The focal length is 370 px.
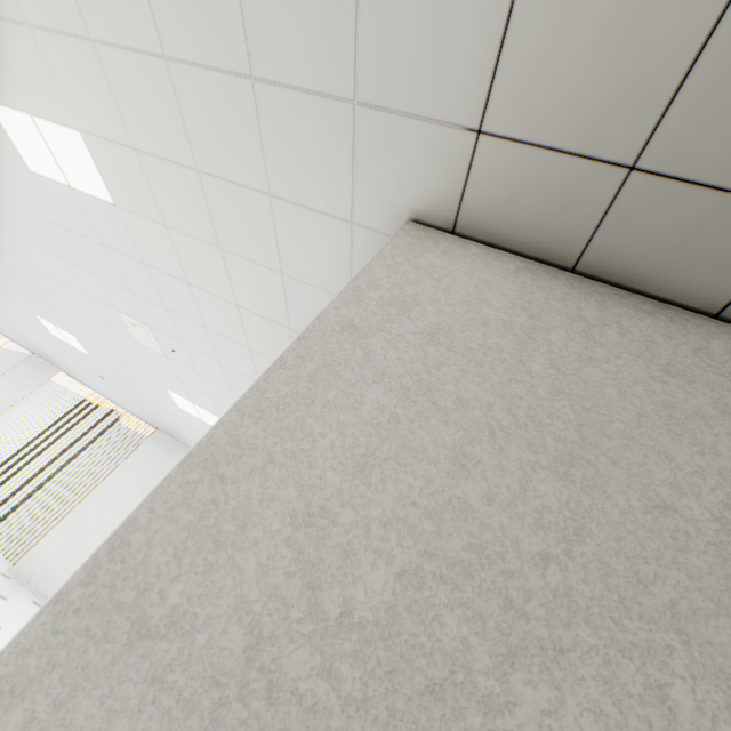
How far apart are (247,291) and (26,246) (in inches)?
137

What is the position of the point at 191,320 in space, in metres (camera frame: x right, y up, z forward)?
(-1.62, 0.42, 3.41)

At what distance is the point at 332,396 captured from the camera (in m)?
1.02

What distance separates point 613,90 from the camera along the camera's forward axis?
1055 mm

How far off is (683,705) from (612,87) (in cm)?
147

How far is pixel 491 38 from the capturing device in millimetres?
1104

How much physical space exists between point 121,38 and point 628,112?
2187 mm

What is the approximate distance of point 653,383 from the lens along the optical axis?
1116 millimetres

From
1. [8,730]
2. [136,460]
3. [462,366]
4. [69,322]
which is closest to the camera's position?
[8,730]

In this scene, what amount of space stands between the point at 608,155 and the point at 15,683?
1.90 meters

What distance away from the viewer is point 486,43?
1120 millimetres

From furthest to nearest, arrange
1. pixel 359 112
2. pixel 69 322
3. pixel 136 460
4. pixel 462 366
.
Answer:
pixel 136 460, pixel 69 322, pixel 359 112, pixel 462 366

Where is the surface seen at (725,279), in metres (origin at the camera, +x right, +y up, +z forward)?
(1.21, 0.29, 1.23)

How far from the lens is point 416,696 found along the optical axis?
636 millimetres

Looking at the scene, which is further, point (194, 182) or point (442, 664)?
point (194, 182)

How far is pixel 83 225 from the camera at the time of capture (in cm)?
317

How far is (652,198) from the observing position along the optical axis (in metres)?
1.18

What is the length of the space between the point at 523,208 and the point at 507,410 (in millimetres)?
828

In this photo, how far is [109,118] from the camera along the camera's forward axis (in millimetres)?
2129

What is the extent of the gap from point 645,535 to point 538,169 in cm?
116

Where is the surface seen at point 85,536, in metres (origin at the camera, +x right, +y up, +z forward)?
(-4.81, -2.93, 6.27)

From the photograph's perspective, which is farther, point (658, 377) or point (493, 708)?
point (658, 377)

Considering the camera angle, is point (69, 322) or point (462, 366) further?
point (69, 322)
